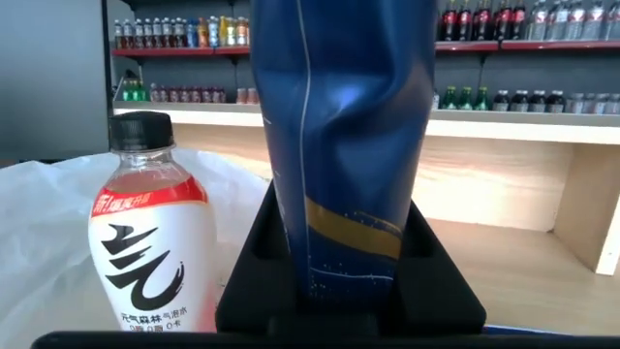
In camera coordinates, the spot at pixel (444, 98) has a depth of 170.3 centimeters.
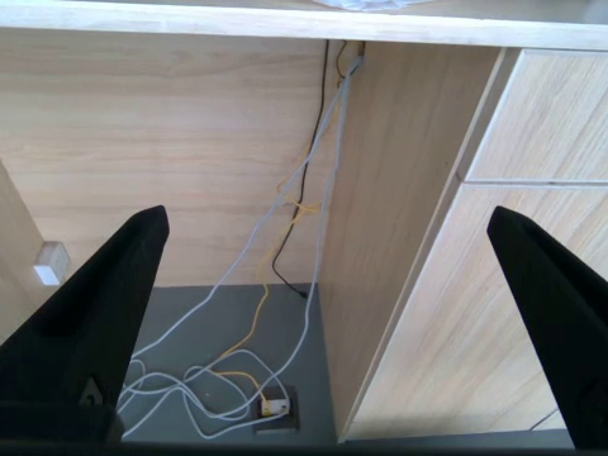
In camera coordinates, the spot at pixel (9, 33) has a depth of 73.2 centimeters.
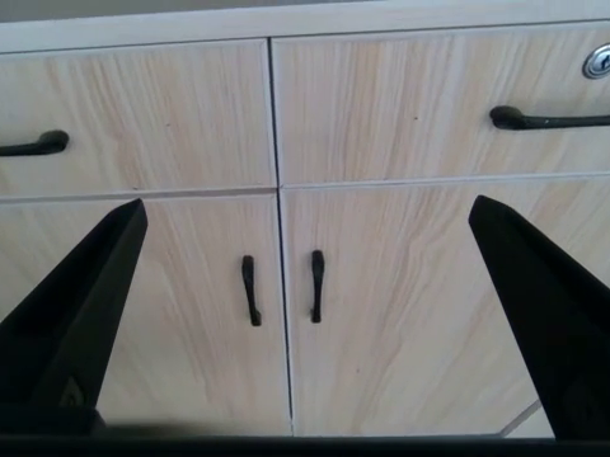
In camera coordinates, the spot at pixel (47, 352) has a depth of 6.8 centimeters.
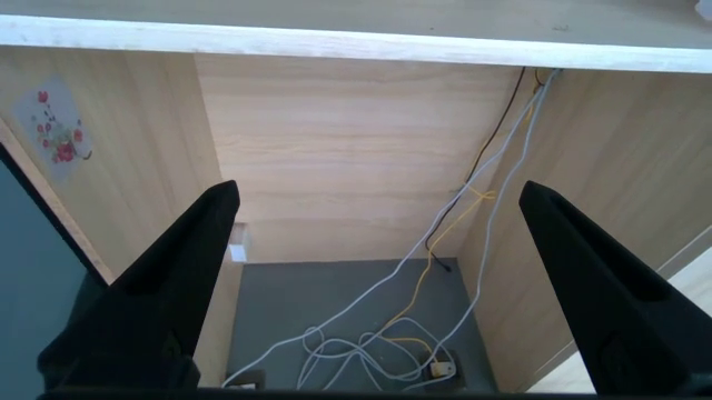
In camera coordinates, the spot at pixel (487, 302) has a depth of 107.0 centimeters.
